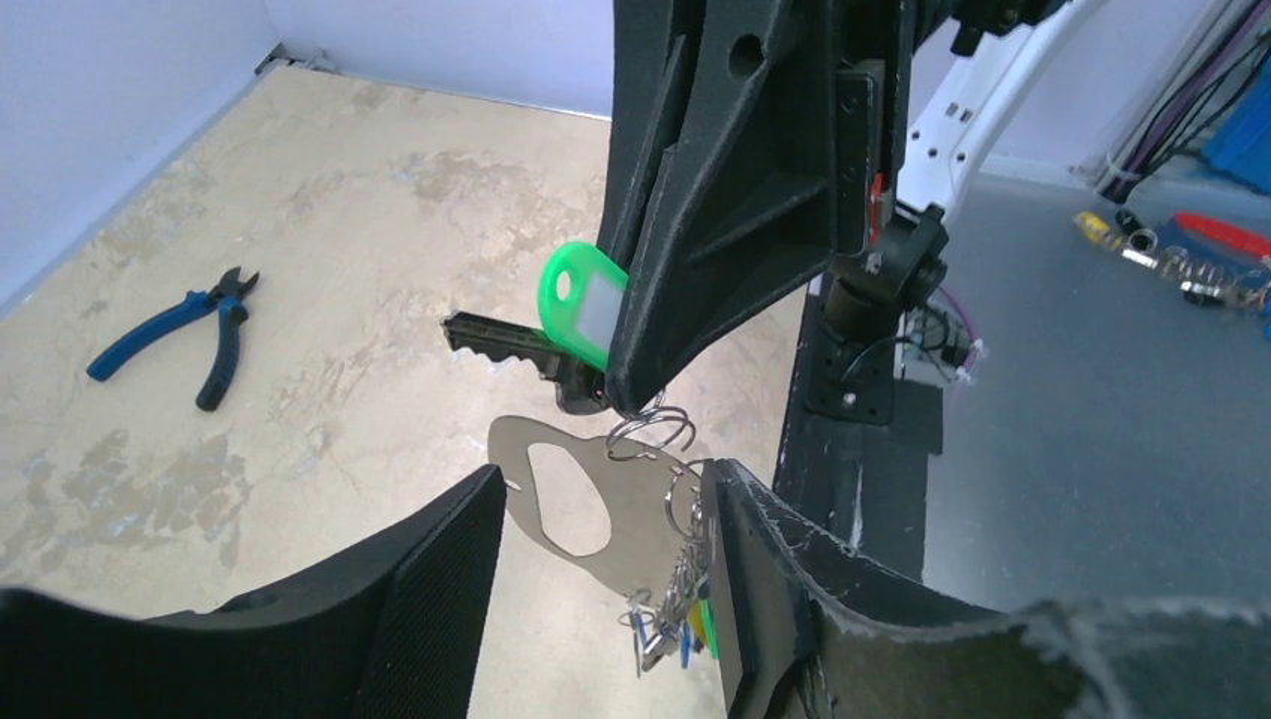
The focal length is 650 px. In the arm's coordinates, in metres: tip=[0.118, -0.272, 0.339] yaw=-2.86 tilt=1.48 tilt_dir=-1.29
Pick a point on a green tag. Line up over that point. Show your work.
Green tag: pixel (580, 300)
Spot straight below the gripper: (637, 706)
Gap right in the image: about -0.006 m
Gap up in the image: about 0.022 m
Image right, in the arm's axes = (cos(yaw), sin(yaw)) = (cos(-2.86), sin(-2.86)) = (-0.961, -0.278)
Image up, in the arm's axes = (-sin(yaw), cos(yaw)) = (0.278, -0.961)
Move = gap right * image right + gap up * image up = -0.006 * (-0.961, -0.278) + 0.022 * (0.278, -0.961) = (0.012, -0.019) m
Target = tip + move = (0.118, -0.272) + (0.012, -0.019) = (0.130, -0.291) m
Length of the move = sqrt(0.012^2 + (-0.019)^2) = 0.022 m
Lined up before the move (within 0.02 m)? 0.022 >= 0.02, so no
